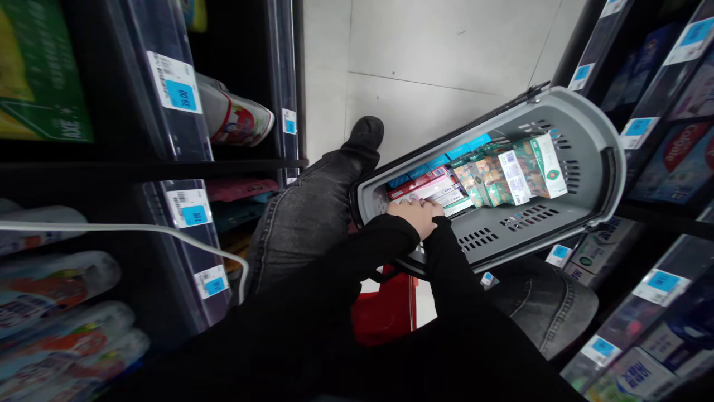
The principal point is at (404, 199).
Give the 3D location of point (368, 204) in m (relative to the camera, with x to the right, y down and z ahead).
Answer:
(-0.069, 0.012, 0.340)

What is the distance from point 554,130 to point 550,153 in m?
0.059

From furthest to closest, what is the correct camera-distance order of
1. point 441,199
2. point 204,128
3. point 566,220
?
point 441,199, point 566,220, point 204,128

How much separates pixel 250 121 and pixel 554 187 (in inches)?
28.81

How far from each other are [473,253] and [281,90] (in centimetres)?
74.0

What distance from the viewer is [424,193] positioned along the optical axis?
50.3cm

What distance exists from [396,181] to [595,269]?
22.45 inches

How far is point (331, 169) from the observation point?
1.069ft

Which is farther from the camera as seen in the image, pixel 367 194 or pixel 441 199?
pixel 441 199

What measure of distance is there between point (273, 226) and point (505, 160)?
1.615ft

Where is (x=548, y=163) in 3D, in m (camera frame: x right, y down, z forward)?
(0.316, -0.105, 0.395)

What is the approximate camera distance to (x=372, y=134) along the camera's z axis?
0.557 meters

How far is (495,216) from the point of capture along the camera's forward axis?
53.3 centimetres

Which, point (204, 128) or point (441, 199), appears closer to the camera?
point (204, 128)

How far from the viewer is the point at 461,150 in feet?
1.519

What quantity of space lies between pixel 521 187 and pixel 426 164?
0.263m

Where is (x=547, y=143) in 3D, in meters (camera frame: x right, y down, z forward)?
(0.302, -0.157, 0.379)

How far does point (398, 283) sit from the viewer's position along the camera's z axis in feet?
1.375

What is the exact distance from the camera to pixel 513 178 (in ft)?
1.519

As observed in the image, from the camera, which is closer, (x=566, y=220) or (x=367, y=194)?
(x=367, y=194)

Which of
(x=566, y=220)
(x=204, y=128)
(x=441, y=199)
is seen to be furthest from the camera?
(x=441, y=199)

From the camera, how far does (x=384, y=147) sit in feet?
2.078

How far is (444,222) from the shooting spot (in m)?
0.425
